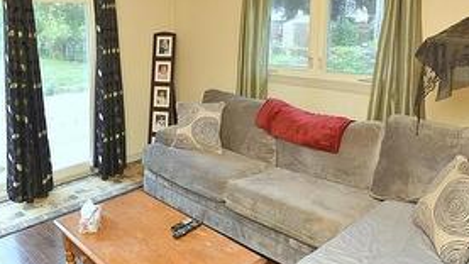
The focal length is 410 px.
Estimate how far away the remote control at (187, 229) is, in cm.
236.5
